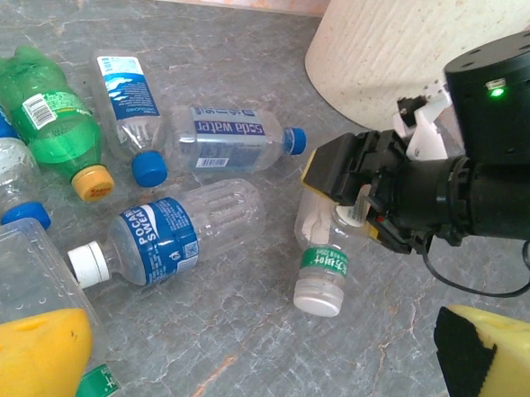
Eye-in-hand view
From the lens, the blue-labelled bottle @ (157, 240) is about 262 millimeters away.
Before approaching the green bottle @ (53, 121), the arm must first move 171 millimeters to the left and 1 millimeter up.
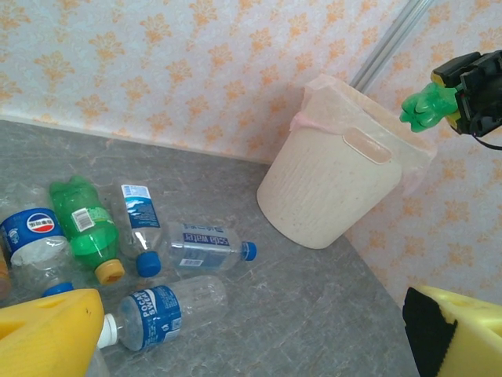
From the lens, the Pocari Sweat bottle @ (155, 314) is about 331 millimeters away.
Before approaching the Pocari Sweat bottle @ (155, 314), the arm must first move 102 millimeters to the left and 193 millimeters down.
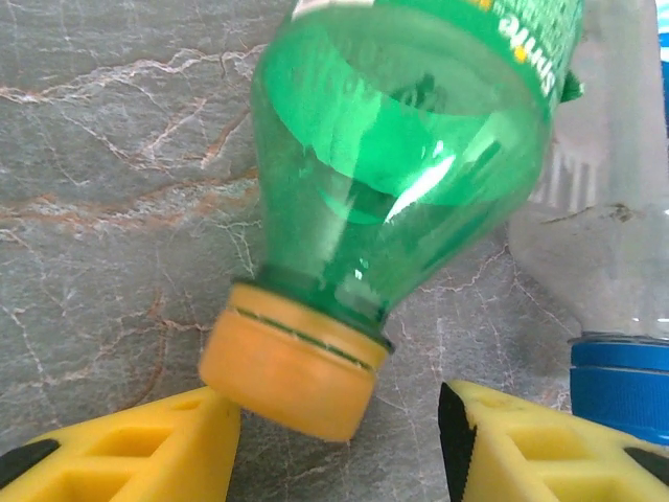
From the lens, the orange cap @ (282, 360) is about 61 millimeters away.
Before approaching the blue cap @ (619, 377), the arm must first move 66 millimeters to the right and 4 millimeters up.
